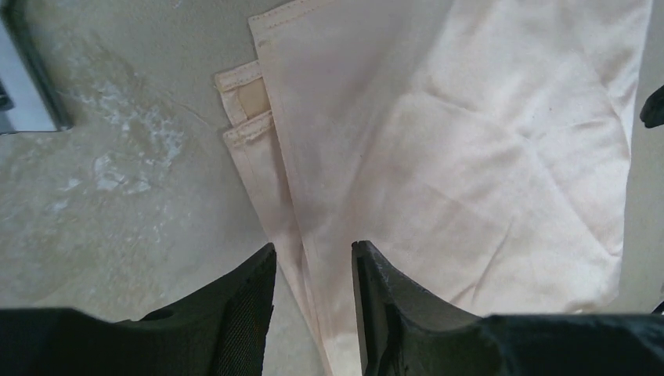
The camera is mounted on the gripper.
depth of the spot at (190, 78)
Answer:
15.1 centimetres
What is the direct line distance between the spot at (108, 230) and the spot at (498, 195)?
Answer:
22.4 centimetres
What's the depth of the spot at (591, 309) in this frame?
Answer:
28.8 centimetres
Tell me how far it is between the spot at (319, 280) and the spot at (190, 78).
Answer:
12.9 centimetres
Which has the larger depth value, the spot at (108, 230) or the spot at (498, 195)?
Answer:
the spot at (498, 195)
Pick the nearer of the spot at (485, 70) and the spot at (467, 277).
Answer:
the spot at (485, 70)
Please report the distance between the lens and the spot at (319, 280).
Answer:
20.3 centimetres
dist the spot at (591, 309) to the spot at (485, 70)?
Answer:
24.0 centimetres
